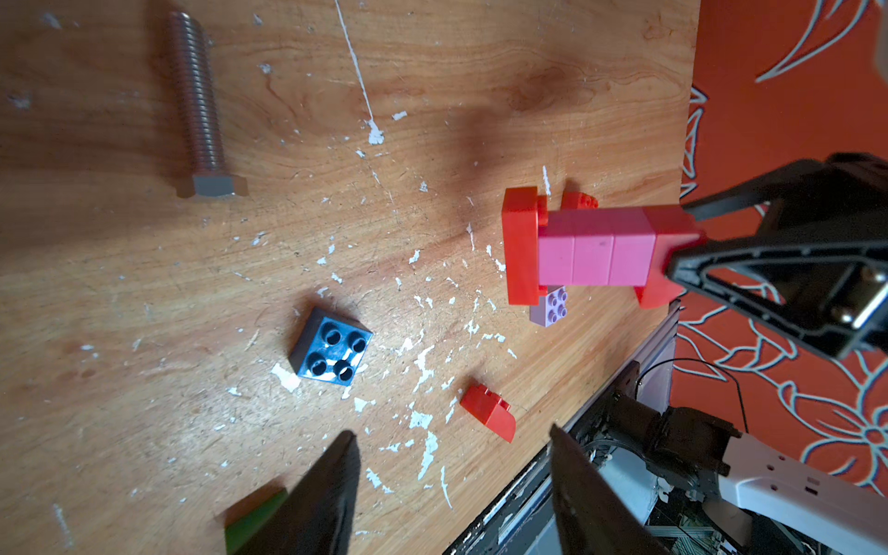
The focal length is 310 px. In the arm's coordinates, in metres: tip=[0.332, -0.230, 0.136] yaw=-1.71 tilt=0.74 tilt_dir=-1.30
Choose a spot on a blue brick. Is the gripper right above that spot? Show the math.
Blue brick: pixel (334, 340)
Spot straight below the gripper: (335, 341)
Gap right in the image ≈ 0.000 m
Gap up in the image ≈ 0.001 m
Image right, in the arm's axes = (cos(yaw), sin(yaw)) = (cos(-1.71), sin(-1.71)) = (-0.139, -0.990)
Image up, in the arm's axes = (-sin(yaw), cos(yaw)) = (0.990, -0.139)
Move = gap right × image right + gap up × image up = 0.000 × (-0.139, -0.990) + 0.001 × (0.990, -0.139) = (0.001, 0.000) m
Goal = tip + move = (0.332, -0.230) + (0.001, 0.000) = (0.333, -0.230) m
Length of the move = √(0.001² + 0.000²) = 0.001 m
Lined up (within 0.02 m)? 0.001 < 0.02, so yes
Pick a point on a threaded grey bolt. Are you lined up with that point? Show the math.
Threaded grey bolt: pixel (214, 180)
Spot straight below the gripper: (335, 341)
Gap right in the image ≈ -0.042 m
Gap up in the image ≈ 0.077 m
Image right, in the arm's axes = (cos(yaw), sin(yaw)) = (cos(-1.71), sin(-1.71)) = (-0.139, -0.990)
Image up, in the arm's axes = (-sin(yaw), cos(yaw)) = (0.990, -0.139)
Move = gap right × image right + gap up × image up = -0.042 × (-0.139, -0.990) + 0.077 × (0.990, -0.139) = (0.082, 0.031) m
Goal = tip + move = (0.332, -0.230) + (0.082, 0.031) = (0.414, -0.199) m
Length of the move = √(0.082² + 0.031²) = 0.088 m
Lined up (within 0.02 m)? 0.088 ≥ 0.02, so no
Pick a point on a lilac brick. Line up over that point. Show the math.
Lilac brick: pixel (550, 311)
Spot straight below the gripper: (335, 341)
Gap right in the image ≈ 0.207 m
Gap up in the image ≈ -0.029 m, after correcting for the viewing angle (in raw pixels, the point is above the landing spot)
Image right, in the arm's axes = (cos(yaw), sin(yaw)) = (cos(-1.71), sin(-1.71)) = (-0.139, -0.990)
Image up, in the arm's axes = (-sin(yaw), cos(yaw)) = (0.990, -0.139)
Move = gap right × image right + gap up × image up = 0.207 × (-0.139, -0.990) + (-0.029) × (0.990, -0.139) = (-0.057, -0.201) m
Goal = tip + move = (0.332, -0.230) + (-0.057, -0.201) = (0.275, -0.431) m
Length of the move = √((-0.057)² + (-0.201)²) = 0.209 m
Lined up before moving (within 0.02 m)? 0.209 ≥ 0.02, so no
